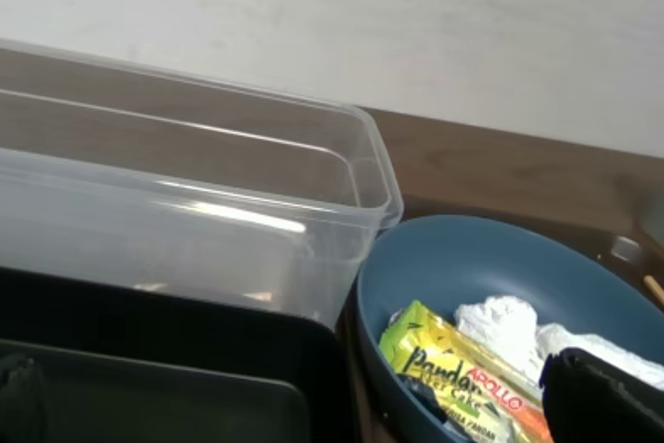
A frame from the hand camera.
[request] With respect to the image's vertical axis, is the bowl at pixel (446,261) displaced down or up from the black tray at pixel (198,388)?
1: up
2: down
[reply] 1
[request] Does the black tray at pixel (198,388) show up to the right of the hand in the frame?
1: No
2: Yes
[reply] 1
[request] in this photo, which way does the black tray at pixel (198,388) have to slide to end up at the bowl at pixel (446,261): right or left?
1: right
2: left
[reply] 1
[request] Determine whether a 6 centimeters forward translation of the gripper moves the fingertips beyond the point level with the black tray at pixel (198,388).
1: Yes
2: No
[reply] 2
